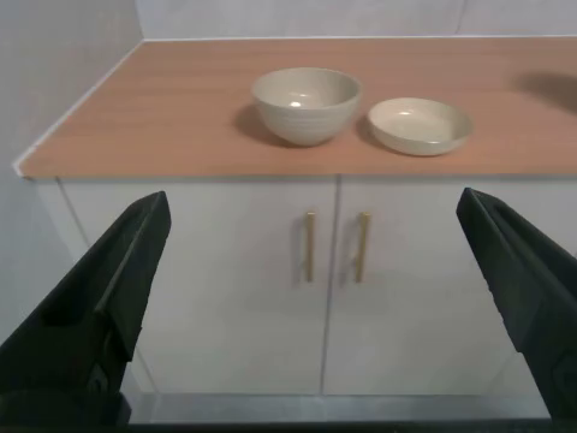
Estimate depth: pixel x=184, y=208. Answer in centimetres. Return JSON. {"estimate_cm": 55.0}
Report the depth value at pixel x=231, y=371. Answer in centimetres. Return JSON. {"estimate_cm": 86.7}
I want the one farther from the camera, the worktop near x=180, y=108 or pixel x=341, y=168. Return JSON. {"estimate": "worktop near x=180, y=108"}
How far does the camera sit from pixel x=192, y=374? Answer in centimetres. Return JSON. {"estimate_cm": 87.8}
Which sits further from the lens, pixel x=228, y=354 or pixel x=572, y=208? Return JSON. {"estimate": "pixel x=228, y=354"}
Looking at this photo, what's the depth of the cabinet doors near x=263, y=260? Answer in centimetres. Return JSON. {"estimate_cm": 62.7}
Looking at this photo, what's the depth of pixel x=184, y=134? Answer in centimetres. Return JSON. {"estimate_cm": 54.7}
